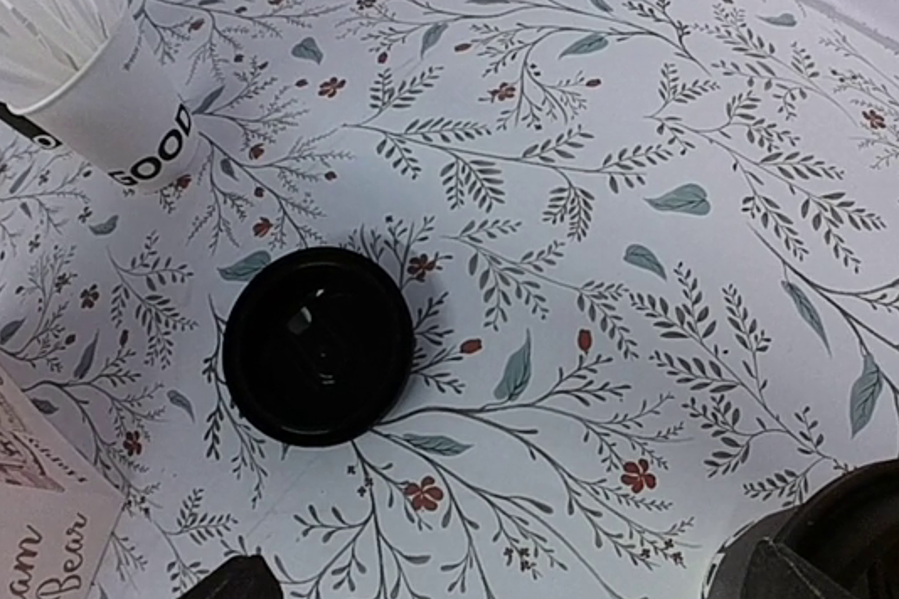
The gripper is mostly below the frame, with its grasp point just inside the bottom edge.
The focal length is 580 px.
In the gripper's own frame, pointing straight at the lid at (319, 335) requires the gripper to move down.
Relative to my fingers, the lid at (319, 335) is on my left.
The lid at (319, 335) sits 0.255 m from the camera.
